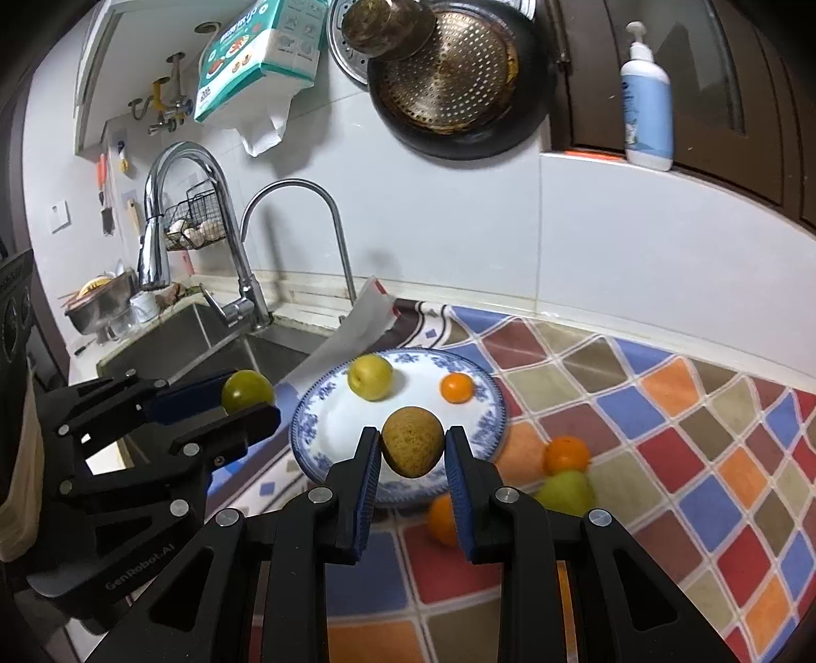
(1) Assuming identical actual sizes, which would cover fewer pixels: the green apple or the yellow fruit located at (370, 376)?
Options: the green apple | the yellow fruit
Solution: the yellow fruit
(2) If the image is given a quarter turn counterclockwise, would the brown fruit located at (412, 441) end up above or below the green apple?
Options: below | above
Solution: below
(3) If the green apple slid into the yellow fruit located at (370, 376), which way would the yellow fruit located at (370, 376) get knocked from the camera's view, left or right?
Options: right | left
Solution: left
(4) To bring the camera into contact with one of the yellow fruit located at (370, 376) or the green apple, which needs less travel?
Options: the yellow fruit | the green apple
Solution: the green apple
